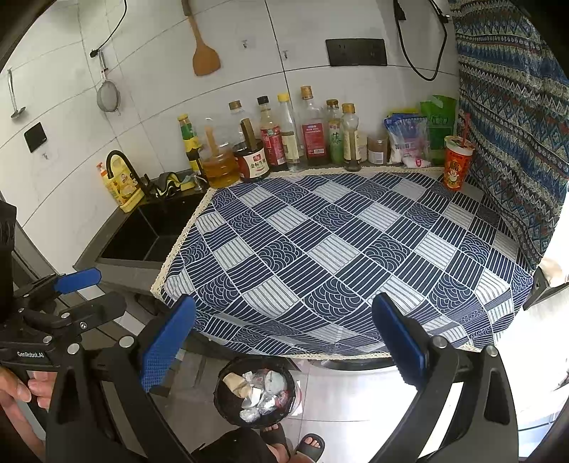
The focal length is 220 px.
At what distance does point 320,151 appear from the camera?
24.31 inches

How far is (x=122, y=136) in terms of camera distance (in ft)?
2.284

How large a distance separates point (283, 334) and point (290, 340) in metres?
0.056

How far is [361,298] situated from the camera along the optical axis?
0.322m

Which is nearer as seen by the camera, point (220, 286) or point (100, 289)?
point (220, 286)

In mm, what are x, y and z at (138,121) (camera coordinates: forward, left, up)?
(649, 579, 460)

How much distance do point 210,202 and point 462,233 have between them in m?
0.670

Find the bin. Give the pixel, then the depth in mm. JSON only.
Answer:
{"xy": [222, 395], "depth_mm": 518}

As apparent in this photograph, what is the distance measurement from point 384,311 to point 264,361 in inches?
24.91

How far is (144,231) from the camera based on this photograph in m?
0.826

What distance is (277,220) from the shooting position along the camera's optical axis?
0.506 m

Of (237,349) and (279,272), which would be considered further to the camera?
(237,349)

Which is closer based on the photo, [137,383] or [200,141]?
[137,383]

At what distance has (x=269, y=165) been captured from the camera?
0.671m

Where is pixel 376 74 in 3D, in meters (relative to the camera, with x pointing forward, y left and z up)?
(0.451, -0.270, 0.461)

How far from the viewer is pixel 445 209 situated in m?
0.408

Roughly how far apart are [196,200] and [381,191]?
594mm

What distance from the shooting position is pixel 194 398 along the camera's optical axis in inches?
35.69
